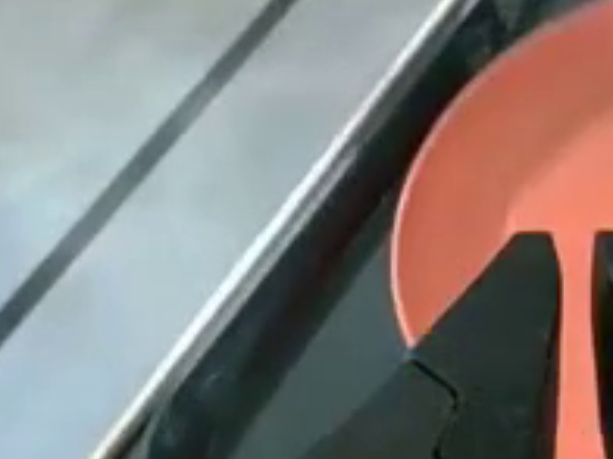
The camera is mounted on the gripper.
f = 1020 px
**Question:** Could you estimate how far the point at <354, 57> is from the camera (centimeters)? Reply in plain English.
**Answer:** Relative to the camera, the point at <354, 57> sits at a depth of 210.5 cm.

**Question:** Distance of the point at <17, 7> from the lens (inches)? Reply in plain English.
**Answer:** The camera is separated from the point at <17, 7> by 115.3 in.

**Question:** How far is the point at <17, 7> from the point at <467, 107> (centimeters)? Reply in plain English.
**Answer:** The actual distance between the point at <17, 7> and the point at <467, 107> is close to 265.8 cm.

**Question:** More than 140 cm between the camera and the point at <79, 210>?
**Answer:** yep

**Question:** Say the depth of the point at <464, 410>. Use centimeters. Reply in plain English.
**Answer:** The range from the camera to the point at <464, 410> is 6.7 cm.

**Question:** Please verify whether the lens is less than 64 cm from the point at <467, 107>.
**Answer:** yep

